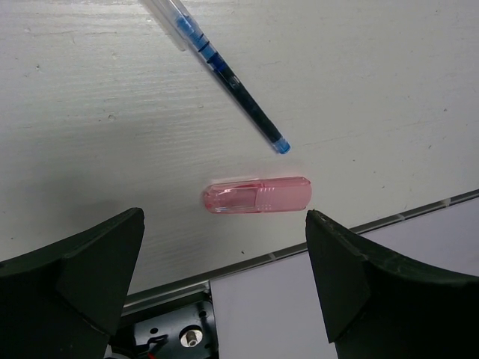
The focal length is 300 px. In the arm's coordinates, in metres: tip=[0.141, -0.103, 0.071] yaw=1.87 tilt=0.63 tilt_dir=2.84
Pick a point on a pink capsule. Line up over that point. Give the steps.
Pink capsule: at (257, 195)
Spot straight below the gripper: (192, 175)
Gap right in the picture ~ 0.045 m
Gap up in the picture ~ -0.018 m
Picture right, in the arm's axes = (cos(yaw), sin(yaw)) = (cos(1.87), sin(1.87)) = (-0.295, 0.956)
Picture up, in the arm's axes = (-sin(yaw), cos(yaw)) = (-0.956, -0.295)
Move = gap right * picture right + gap up * picture up = 0.045 * (-0.295, 0.956) + (-0.018) * (-0.956, -0.295) = (0.004, 0.048) m
New position = tip + move = (0.141, -0.103) + (0.004, 0.048) = (0.145, -0.055) m
Length of the move = sqrt(0.004**2 + 0.048**2) = 0.048 m
Lined up before the move (within 0.02 m)? 0.048 >= 0.02, so no
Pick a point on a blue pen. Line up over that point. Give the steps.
Blue pen: at (224, 71)
Spot straight below the gripper: (192, 175)
Gap right in the picture ~ 0.022 m
Gap up in the picture ~ 0.068 m
Picture right, in the arm's axes = (cos(yaw), sin(yaw)) = (cos(1.87), sin(1.87)) = (-0.295, 0.956)
Picture up, in the arm's axes = (-sin(yaw), cos(yaw)) = (-0.956, -0.295)
Move = gap right * picture right + gap up * picture up = 0.022 * (-0.295, 0.956) + 0.068 * (-0.956, -0.295) = (-0.071, 0.001) m
New position = tip + move = (0.141, -0.103) + (-0.071, 0.001) = (0.070, -0.102) m
Length of the move = sqrt((-0.071)**2 + 0.001**2) = 0.071 m
Lined up before the move (within 0.02 m)? 0.071 >= 0.02, so no
